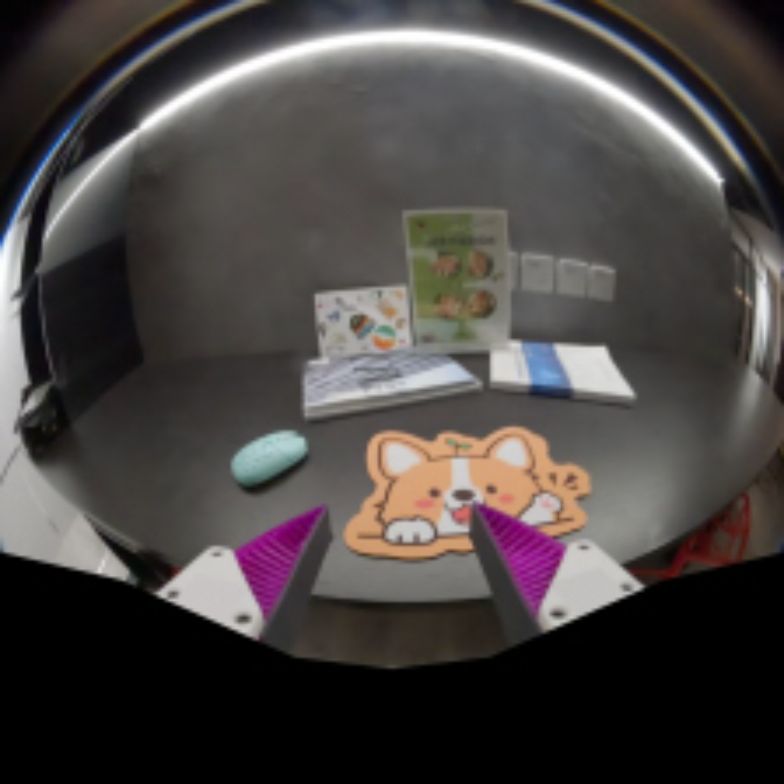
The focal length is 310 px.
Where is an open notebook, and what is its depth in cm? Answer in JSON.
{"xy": [565, 369], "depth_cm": 53.4}
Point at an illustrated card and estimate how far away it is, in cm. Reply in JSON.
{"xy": [456, 267], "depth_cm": 58.0}
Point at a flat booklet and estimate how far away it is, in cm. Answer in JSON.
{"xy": [386, 379], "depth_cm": 54.6}
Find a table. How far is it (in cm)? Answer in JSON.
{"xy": [141, 439], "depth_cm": 41.1}
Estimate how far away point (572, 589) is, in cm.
6.4
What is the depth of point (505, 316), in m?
0.61
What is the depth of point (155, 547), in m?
0.22
